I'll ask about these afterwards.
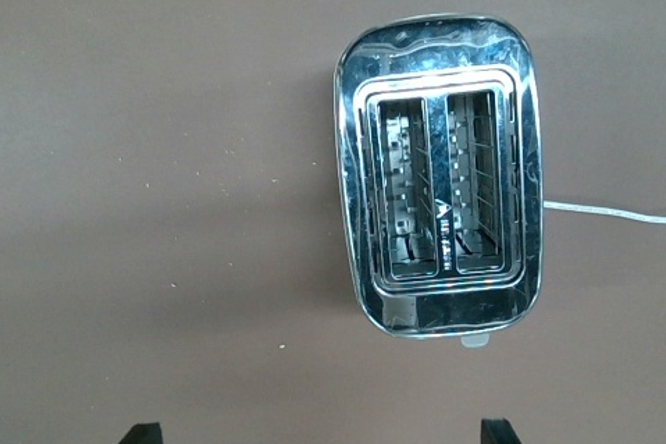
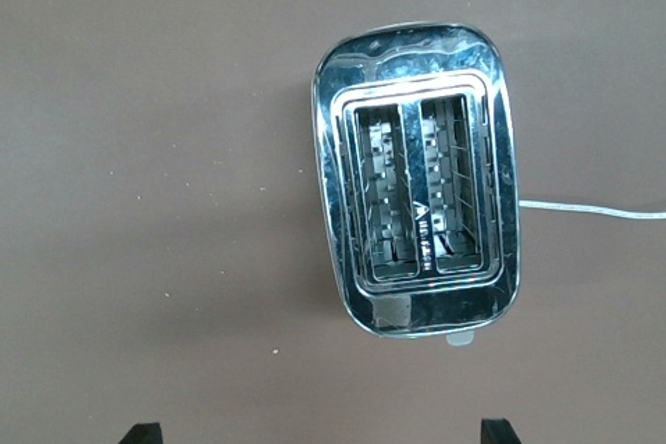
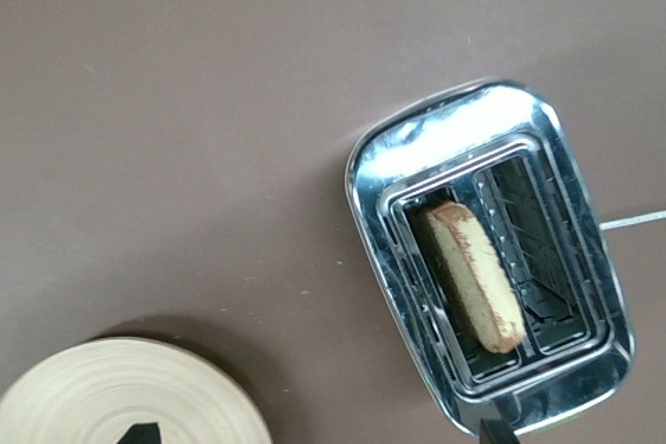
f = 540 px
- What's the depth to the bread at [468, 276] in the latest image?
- 14.2 inches
